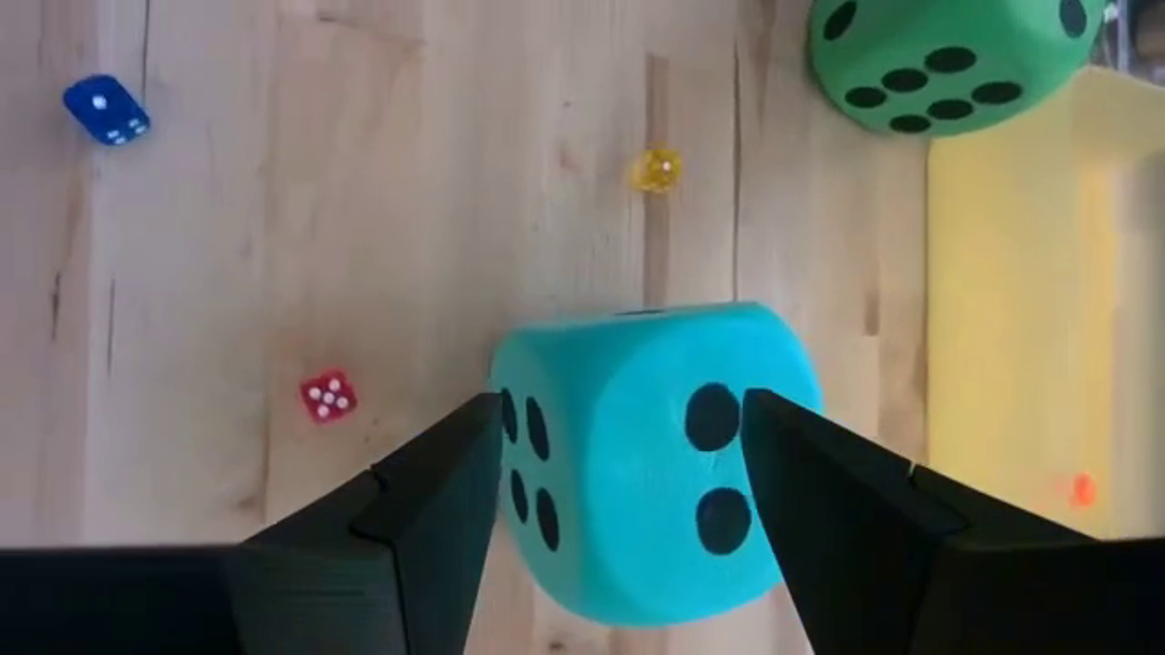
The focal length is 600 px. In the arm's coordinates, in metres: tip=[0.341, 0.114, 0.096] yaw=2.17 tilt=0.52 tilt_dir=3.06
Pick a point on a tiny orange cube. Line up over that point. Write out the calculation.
Tiny orange cube: at (658, 170)
Where the gripper would land: (568, 408)
Offset right in the image: about 0.058 m
Offset up in the image: about 0.084 m
Image right, in the arm's axes = (cos(yaw), sin(yaw)) = (cos(2.17), sin(2.17)) = (-0.564, 0.826)
Image up, in the arm's axes = (-sin(yaw), cos(yaw)) = (-0.826, -0.564)
Move = offset right * image right + offset up * image up = 0.058 * (-0.564, 0.826) + 0.084 * (-0.826, -0.564) = (-0.102, 0.001) m
Target = tip + move = (0.341, 0.114) + (-0.102, 0.001) = (0.239, 0.115) m
Distance to move = sqrt((-0.102)^2 + 0.001^2) = 0.102 m
Lined up before the move (within 0.02 m)? 0.102 >= 0.02, so no
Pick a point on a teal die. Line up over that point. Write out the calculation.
Teal die: at (621, 384)
Where the gripper would land: (568, 408)
Offset right in the image: about 0.012 m
Offset up in the image: about 0.005 m
Image right, in the arm's axes = (cos(yaw), sin(yaw)) = (cos(2.17), sin(2.17)) = (-0.564, 0.826)
Image up, in the arm's axes = (-sin(yaw), cos(yaw)) = (-0.826, -0.564)
Move = offset right * image right + offset up * image up = 0.012 * (-0.564, 0.826) + 0.005 * (-0.826, -0.564) = (-0.011, 0.007) m
Target = tip + move = (0.341, 0.114) + (-0.011, 0.007) = (0.330, 0.121) m
Distance to move = sqrt((-0.011)^2 + 0.007^2) = 0.013 m
Lined up before the move (within 0.02 m)? 0.013 < 0.02, so yes
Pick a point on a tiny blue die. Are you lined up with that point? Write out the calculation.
Tiny blue die: at (102, 106)
Where the gripper would land: (568, 408)
Offset right in the image: about -0.115 m
Offset up in the image: about 0.078 m
Image right, in the arm's axes = (cos(yaw), sin(yaw)) = (cos(2.17), sin(2.17)) = (-0.564, 0.826)
Image up, in the arm's axes = (-sin(yaw), cos(yaw)) = (-0.826, -0.564)
Move = offset right * image right + offset up * image up = -0.115 * (-0.564, 0.826) + 0.078 * (-0.826, -0.564) = (0.000, -0.139) m
Target = tip + move = (0.341, 0.114) + (0.000, -0.139) = (0.341, -0.025) m
Distance to move = sqrt(0.000^2 + (-0.139)^2) = 0.139 m
Lined up (within 0.02 m)? 0.139 >= 0.02, so no
